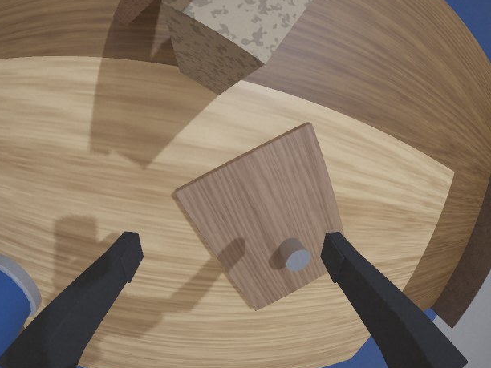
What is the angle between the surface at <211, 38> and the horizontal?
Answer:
90°
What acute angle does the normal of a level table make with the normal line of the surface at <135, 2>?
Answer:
90°
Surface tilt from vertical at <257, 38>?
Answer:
90°
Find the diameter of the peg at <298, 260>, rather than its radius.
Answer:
2.4 cm
